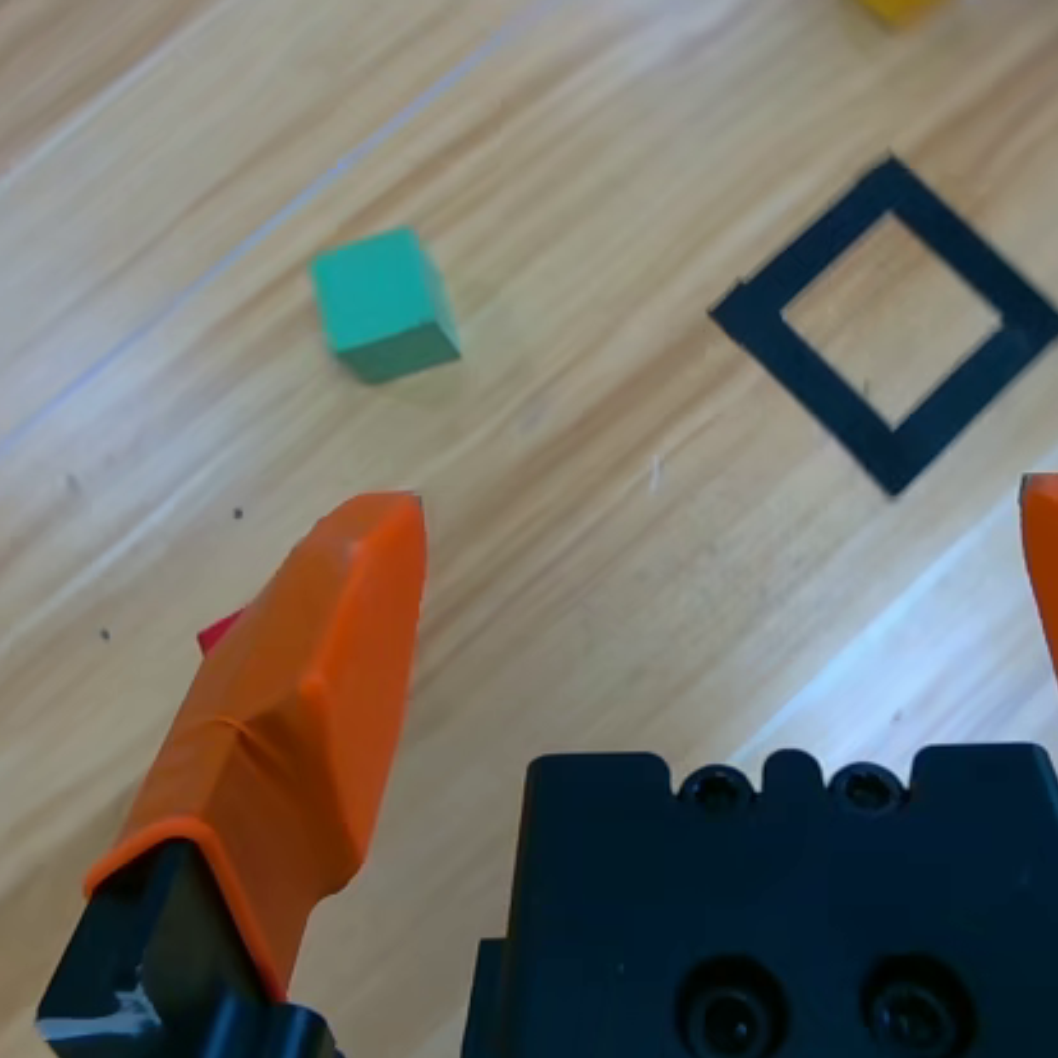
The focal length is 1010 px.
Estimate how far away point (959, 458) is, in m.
0.38
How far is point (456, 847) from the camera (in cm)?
35.8
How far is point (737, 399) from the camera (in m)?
0.39
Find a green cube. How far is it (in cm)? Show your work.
Position in the image: (389, 325)
Endpoints: (362, 240), (404, 374)
Apparent span = √((404 − 362)² + (374 − 240)²) = 140 px
True span ≈ 5.2 cm
Distance from the camera = focal length × true span ÷ apparent span = 1010 × 5.2 ÷ 140 = 37.5 cm
